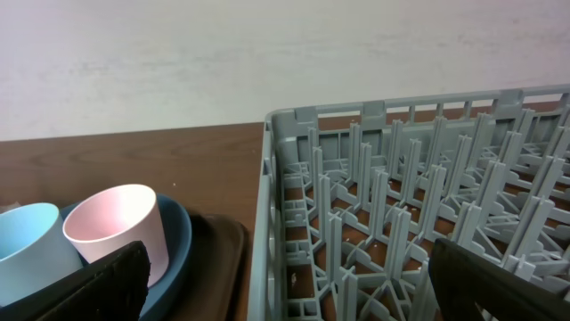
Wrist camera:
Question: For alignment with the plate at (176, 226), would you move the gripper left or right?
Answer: Hmm, left.

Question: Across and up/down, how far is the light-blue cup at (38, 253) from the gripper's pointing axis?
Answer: You'd move 0.196 m to the left and 0.093 m down.

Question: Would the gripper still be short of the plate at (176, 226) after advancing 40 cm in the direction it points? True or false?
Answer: false

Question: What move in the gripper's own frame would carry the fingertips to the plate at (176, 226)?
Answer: In the tool frame, the offset from the fingertips to the plate at (176, 226) is 0.116 m to the left, 0.124 m down and 0.181 m forward.

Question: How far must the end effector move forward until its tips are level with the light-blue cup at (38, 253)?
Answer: It's 0.104 m.

